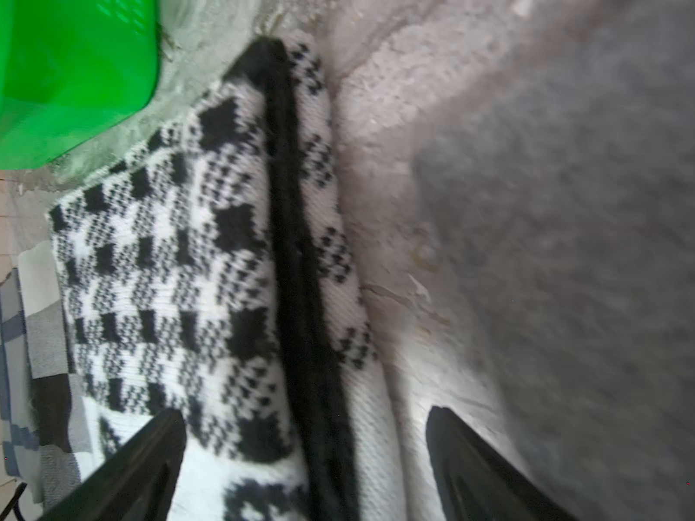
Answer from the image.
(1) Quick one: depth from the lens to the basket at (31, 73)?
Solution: 16.7 centimetres
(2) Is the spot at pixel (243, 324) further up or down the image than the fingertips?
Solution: up
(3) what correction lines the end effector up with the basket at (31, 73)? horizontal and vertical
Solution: left by 16.3 centimetres, then up by 10.2 centimetres
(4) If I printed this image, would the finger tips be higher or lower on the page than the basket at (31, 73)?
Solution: lower
